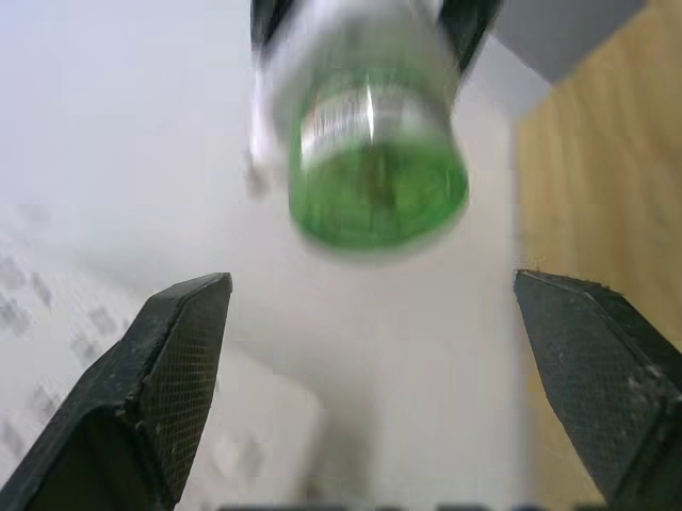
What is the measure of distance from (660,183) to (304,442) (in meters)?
0.308

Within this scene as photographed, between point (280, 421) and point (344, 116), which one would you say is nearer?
point (344, 116)

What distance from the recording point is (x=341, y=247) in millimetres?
105

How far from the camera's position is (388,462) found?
0.251 metres

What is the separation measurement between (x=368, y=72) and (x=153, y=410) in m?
0.080

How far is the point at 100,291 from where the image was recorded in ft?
0.635

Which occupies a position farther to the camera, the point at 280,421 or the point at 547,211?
the point at 547,211

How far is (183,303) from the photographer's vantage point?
77 mm

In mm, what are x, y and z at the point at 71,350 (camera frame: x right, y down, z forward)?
(-113, 42, 177)

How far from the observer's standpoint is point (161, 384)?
0.215 feet

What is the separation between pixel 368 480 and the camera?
240 millimetres

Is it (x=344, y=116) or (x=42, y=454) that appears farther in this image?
(x=344, y=116)

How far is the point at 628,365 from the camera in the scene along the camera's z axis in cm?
6.4

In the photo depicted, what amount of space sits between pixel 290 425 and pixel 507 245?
11.92 inches

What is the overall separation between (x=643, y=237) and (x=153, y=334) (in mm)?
337

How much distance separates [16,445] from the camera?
155mm

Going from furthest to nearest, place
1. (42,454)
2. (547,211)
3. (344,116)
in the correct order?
(547,211) > (344,116) > (42,454)

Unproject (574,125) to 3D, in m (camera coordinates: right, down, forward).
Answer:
(0.242, -0.130, 0.426)

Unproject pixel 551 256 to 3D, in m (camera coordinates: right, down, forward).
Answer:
(0.188, 0.003, 0.369)

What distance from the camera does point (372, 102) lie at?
0.297ft

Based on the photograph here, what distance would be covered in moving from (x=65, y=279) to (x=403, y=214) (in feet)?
0.544

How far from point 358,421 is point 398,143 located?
0.208 metres

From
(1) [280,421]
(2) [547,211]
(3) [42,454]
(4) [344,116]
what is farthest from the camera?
(2) [547,211]
